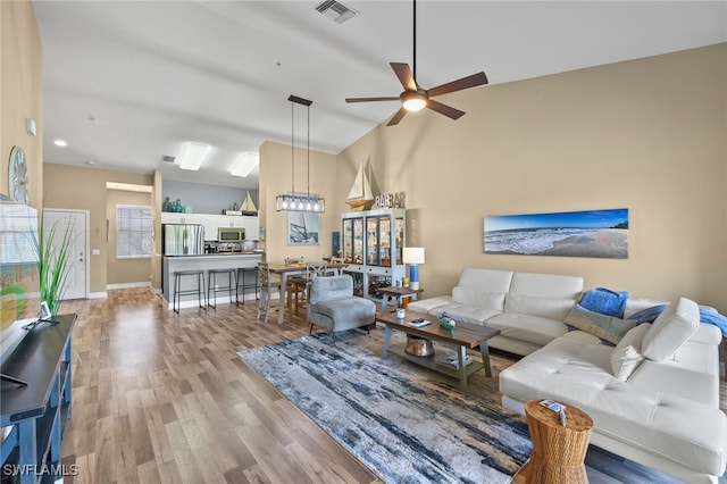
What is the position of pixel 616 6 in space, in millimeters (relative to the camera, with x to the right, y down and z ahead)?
(2178, -2031, 2697)

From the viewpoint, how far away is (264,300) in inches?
229

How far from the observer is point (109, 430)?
2.28m

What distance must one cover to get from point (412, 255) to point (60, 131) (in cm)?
639

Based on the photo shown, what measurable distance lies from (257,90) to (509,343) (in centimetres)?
484

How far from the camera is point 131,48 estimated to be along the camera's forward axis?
140 inches

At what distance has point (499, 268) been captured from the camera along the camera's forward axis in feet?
15.1

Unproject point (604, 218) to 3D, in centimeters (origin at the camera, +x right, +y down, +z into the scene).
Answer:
(282, -27, 365)

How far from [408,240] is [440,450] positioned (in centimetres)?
416

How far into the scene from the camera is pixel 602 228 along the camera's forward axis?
368 cm

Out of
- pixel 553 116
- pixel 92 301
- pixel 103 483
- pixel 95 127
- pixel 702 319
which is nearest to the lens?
pixel 103 483

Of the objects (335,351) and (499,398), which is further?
(335,351)

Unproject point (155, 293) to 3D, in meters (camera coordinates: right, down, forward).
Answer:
(-5.16, 1.28, 7.75)

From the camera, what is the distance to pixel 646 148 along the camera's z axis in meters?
3.40

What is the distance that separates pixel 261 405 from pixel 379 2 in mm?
3765

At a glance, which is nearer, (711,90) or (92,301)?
(711,90)

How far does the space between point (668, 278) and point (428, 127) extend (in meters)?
3.85

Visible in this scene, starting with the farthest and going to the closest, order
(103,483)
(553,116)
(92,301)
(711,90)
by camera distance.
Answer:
1. (92,301)
2. (553,116)
3. (711,90)
4. (103,483)

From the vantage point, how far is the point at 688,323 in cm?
204

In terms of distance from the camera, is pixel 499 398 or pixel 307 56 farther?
pixel 307 56

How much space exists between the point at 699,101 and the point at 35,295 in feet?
19.8

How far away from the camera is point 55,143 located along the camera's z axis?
5828 millimetres

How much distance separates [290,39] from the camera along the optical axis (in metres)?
3.61
